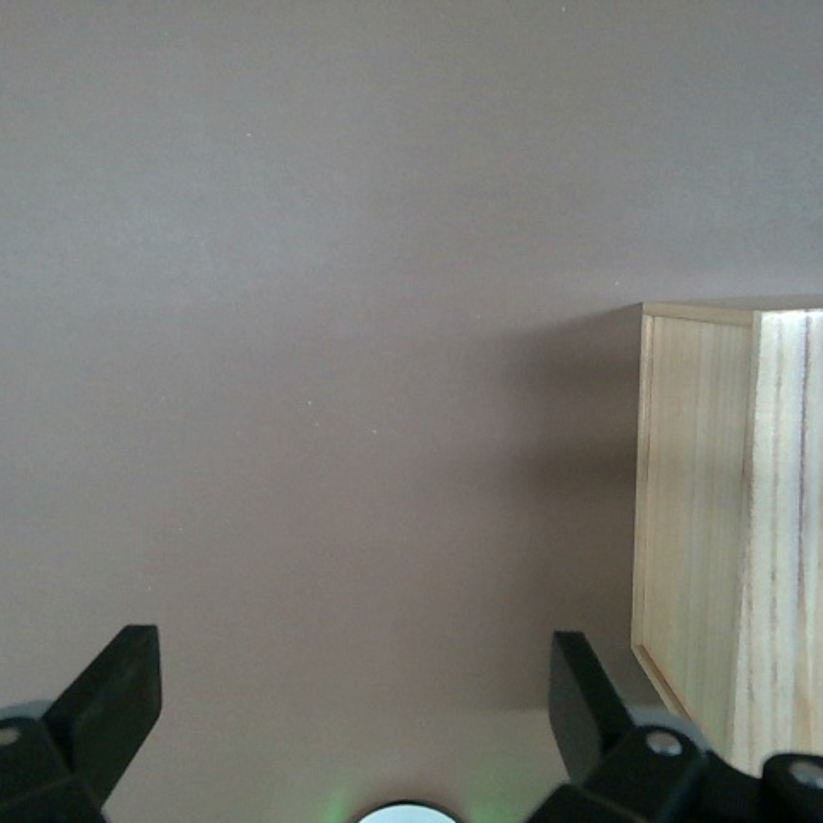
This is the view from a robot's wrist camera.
Q1. Am I, at my fingertips, closer than 0.5 m to the block? Answer in JSON.
A1. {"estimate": true}

